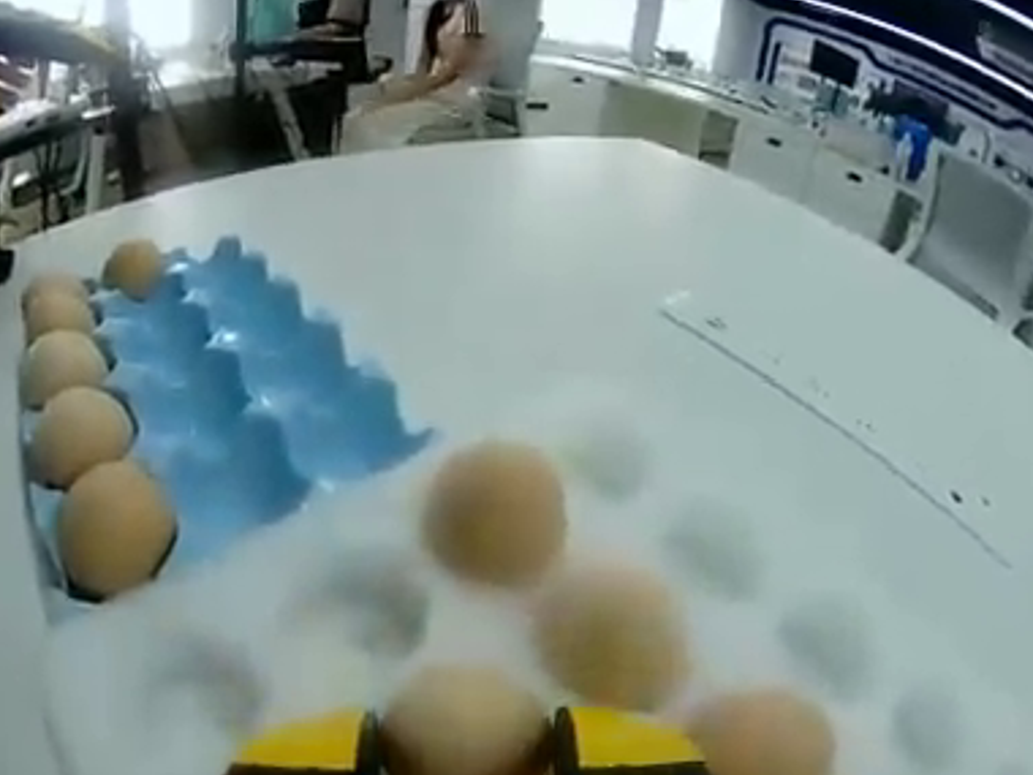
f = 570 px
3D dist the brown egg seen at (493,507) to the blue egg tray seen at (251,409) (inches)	3.9
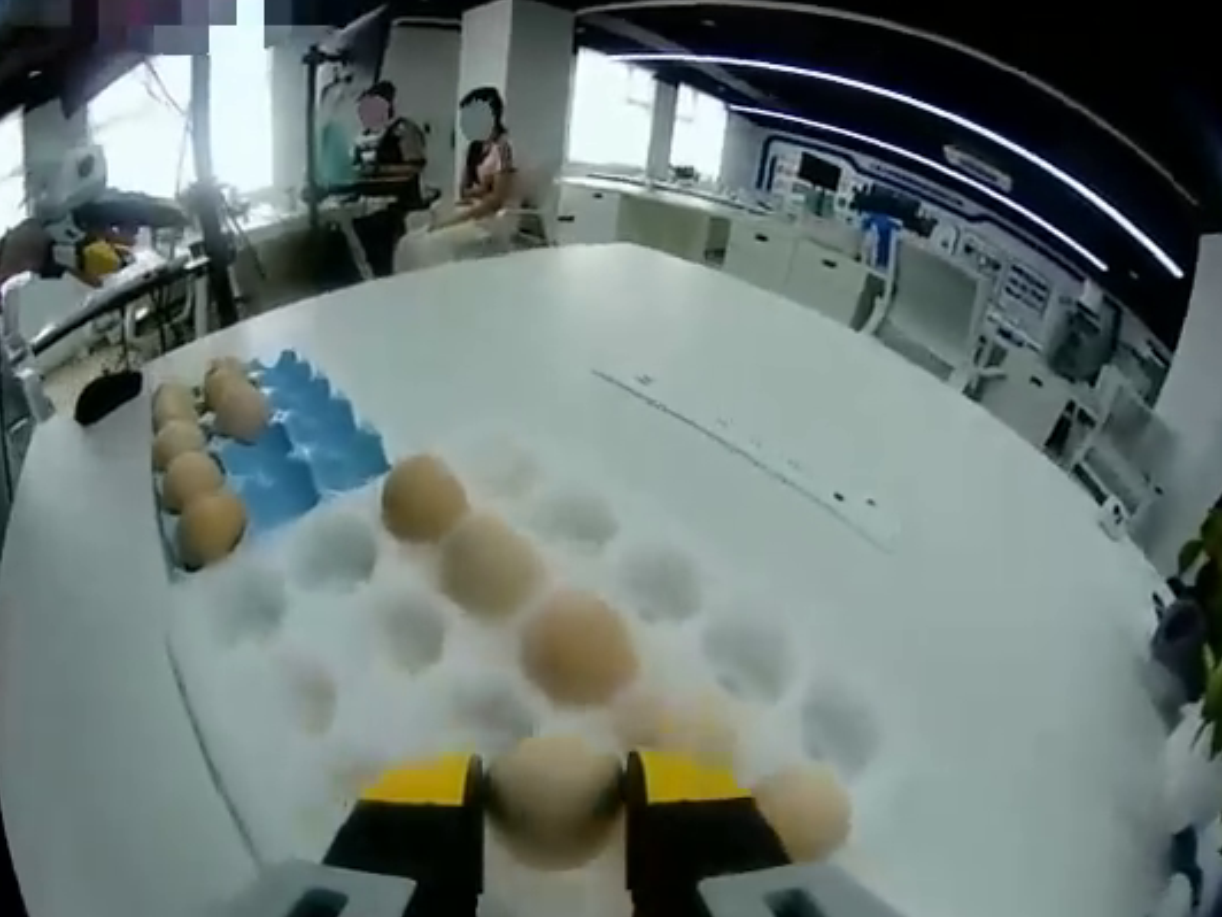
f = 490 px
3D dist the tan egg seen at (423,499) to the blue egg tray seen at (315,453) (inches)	3.6
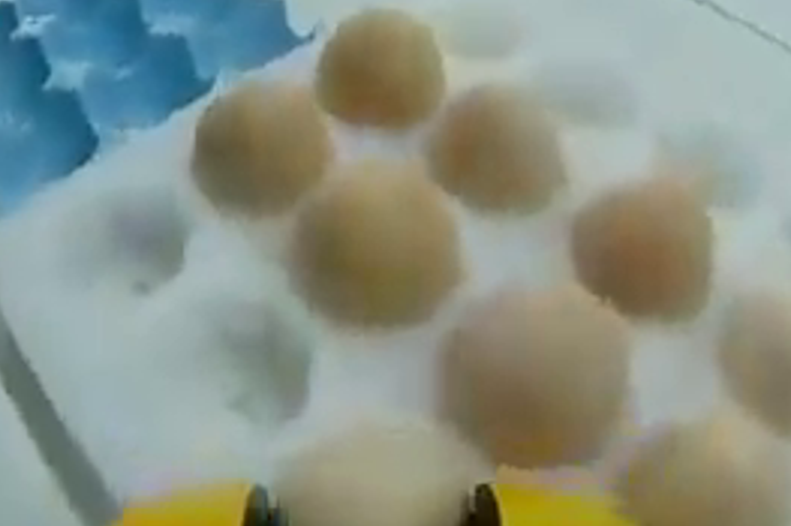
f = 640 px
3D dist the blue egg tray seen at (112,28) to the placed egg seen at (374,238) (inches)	7.0
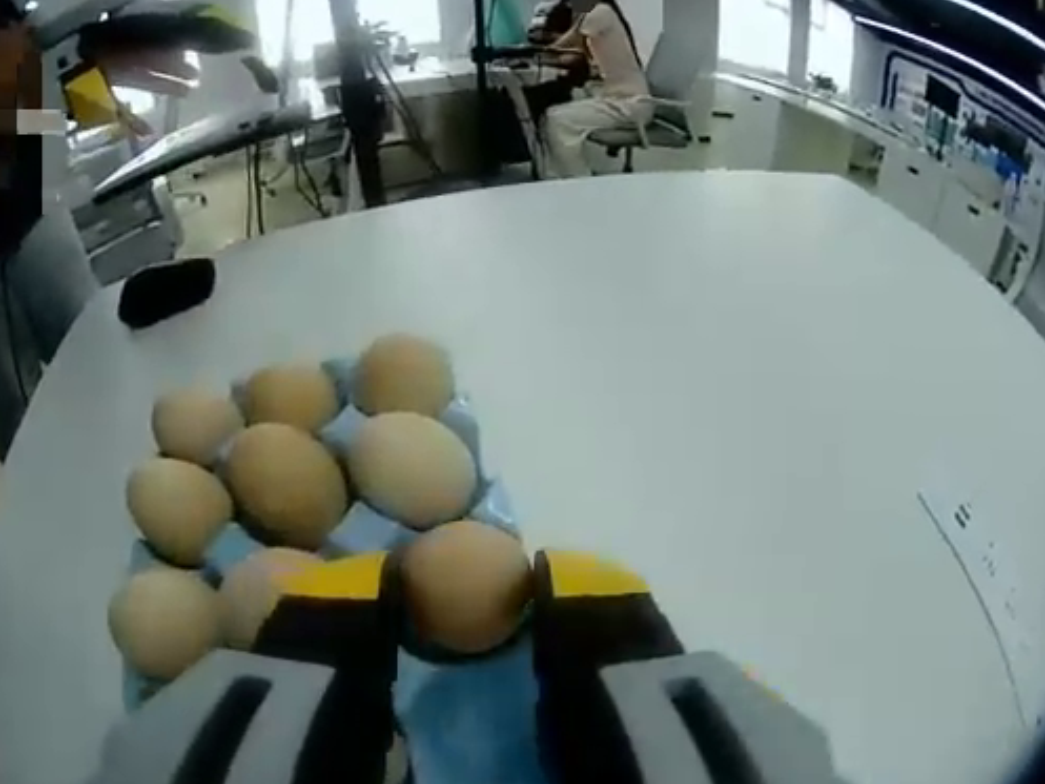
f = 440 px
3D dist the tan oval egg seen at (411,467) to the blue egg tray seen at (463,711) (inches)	3.1
